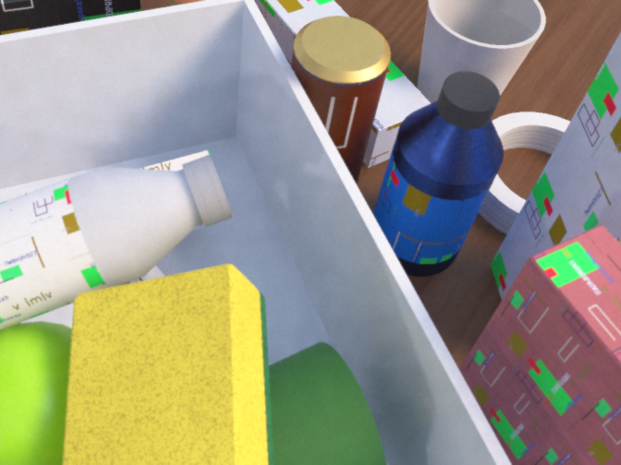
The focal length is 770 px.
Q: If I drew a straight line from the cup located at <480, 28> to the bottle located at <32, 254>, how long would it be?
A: Approx. 39.0 centimeters.
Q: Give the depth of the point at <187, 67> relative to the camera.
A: Approx. 47.6 centimeters.
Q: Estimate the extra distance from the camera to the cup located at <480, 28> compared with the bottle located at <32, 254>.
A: Approx. 26.6 centimeters.
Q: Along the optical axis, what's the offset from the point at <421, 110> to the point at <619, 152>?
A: Approx. -7.6 centimeters.
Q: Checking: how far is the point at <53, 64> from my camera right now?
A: Approx. 43.3 centimeters.
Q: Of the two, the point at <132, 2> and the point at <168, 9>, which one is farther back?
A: The point at <132, 2>.
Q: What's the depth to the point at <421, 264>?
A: Approx. 48.6 centimeters.
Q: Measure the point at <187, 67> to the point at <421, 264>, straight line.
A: Approx. 19.0 centimeters.
